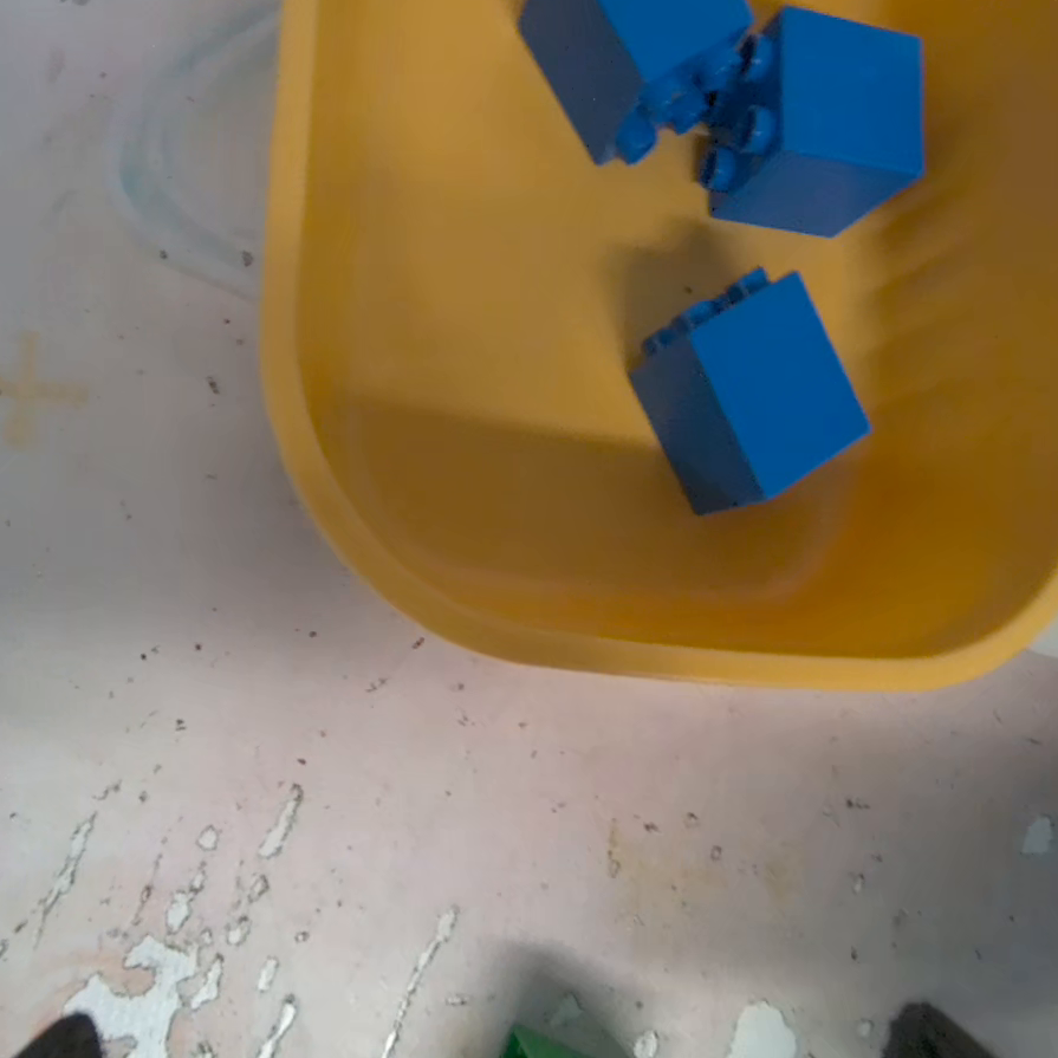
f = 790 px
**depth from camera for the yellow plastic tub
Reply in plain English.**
The estimated depth of the yellow plastic tub from the camera is 0.196 meters.

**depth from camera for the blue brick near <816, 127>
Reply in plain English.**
The estimated depth of the blue brick near <816, 127> from the camera is 0.182 meters.

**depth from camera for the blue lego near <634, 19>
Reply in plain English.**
The estimated depth of the blue lego near <634, 19> from the camera is 0.172 meters.

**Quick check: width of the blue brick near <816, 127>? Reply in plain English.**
From the image, the width of the blue brick near <816, 127> is estimated at 0.050 meters.

